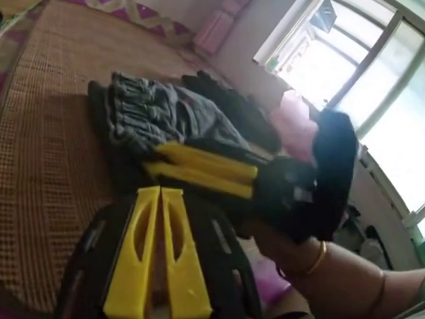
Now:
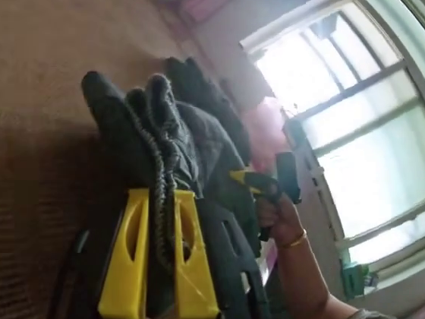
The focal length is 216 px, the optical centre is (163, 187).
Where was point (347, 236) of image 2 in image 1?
[411, 211]
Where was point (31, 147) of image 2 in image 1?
[78, 109]
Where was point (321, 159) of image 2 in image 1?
[363, 139]
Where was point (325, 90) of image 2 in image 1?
[345, 73]
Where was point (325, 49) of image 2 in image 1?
[333, 38]
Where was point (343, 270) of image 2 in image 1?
[417, 247]
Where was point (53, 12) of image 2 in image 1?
[85, 54]
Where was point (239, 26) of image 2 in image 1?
[248, 44]
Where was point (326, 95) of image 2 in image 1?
[346, 76]
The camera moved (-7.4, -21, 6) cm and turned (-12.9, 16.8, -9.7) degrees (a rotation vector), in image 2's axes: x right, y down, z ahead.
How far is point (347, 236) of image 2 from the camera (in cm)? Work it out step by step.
Match in image 1: (411, 211)
Lens distortion: too large to triangulate
Estimated depth: about 132.0 cm
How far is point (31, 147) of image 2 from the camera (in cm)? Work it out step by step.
Match in image 1: (78, 109)
Lens distortion: too large to triangulate
Estimated depth: about 21.1 cm
